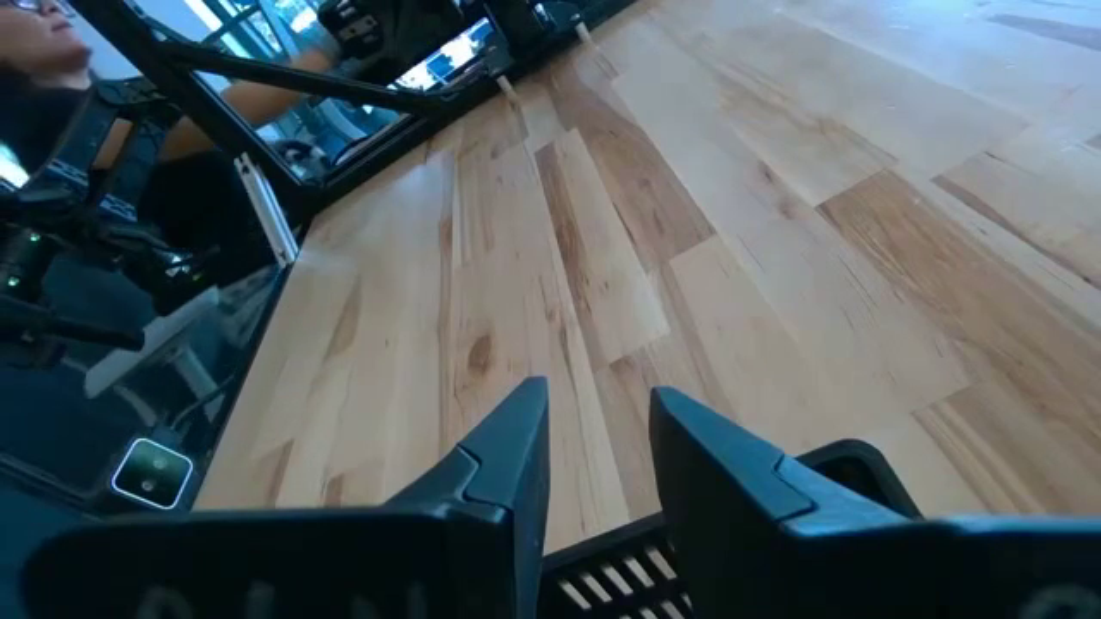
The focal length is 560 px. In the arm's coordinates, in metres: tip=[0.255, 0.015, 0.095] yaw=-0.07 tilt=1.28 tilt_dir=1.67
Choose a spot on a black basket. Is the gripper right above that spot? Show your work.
Black basket: pixel (609, 576)
Spot straight below the gripper: (777, 606)
Offset right in the picture ≈ -0.034 m
Offset up in the picture ≈ 0.000 m
Picture right, in the arm's axes = (cos(yaw), sin(yaw)) = (cos(-0.07), sin(-0.07)) = (0.998, -0.070)
Picture up, in the arm's axes = (-sin(yaw), cos(yaw)) = (0.070, 0.998)
Move = offset right × picture right + offset up × picture up = -0.034 × (0.998, -0.070) + 0.000 × (0.070, 0.998) = (-0.034, 0.002) m
Goal = tip + move = (0.255, 0.015) + (-0.034, 0.002) = (0.221, 0.017) m
Distance to move = √((-0.034)² + 0.002²) = 0.034 m
Lined up (within 0.02 m)? 0.034 ≥ 0.02, so no
